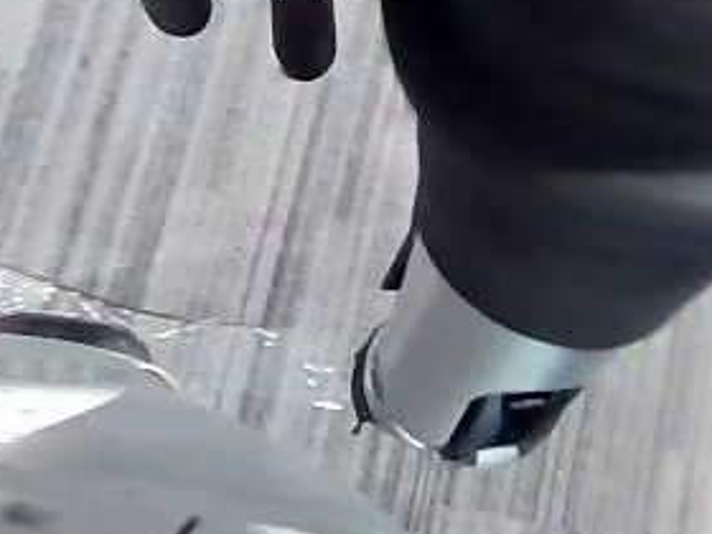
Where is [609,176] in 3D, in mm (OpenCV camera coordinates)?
(24, -9, 72)

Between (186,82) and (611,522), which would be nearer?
(186,82)

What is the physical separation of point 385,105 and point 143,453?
42.2 cm

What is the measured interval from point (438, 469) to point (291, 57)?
1.625 ft

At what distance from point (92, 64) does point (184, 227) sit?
13.4 cm

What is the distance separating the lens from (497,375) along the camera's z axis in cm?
14.5

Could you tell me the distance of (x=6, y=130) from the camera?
0.532 meters

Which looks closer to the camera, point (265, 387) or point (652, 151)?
point (652, 151)

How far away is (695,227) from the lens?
7.5 centimetres

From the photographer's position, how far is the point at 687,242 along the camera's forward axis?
0.078 meters

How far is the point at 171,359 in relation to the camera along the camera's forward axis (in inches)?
22.90

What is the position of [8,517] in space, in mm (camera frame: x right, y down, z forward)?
(-63, 45, 151)

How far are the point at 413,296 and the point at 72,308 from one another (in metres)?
0.457

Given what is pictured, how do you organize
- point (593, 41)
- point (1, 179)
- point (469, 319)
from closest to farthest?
point (593, 41)
point (469, 319)
point (1, 179)

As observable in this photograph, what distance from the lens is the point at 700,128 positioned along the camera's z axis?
0.064 m

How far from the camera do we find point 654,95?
0.201 ft

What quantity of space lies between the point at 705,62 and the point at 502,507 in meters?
0.648

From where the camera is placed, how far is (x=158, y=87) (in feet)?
1.836

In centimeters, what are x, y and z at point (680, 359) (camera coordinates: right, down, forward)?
(29.5, 8.3, 70.4)

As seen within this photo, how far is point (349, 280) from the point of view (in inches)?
24.17

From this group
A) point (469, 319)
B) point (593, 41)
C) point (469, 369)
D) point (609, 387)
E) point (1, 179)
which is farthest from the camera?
point (609, 387)

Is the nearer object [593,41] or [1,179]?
[593,41]

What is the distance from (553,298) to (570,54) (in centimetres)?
4.1
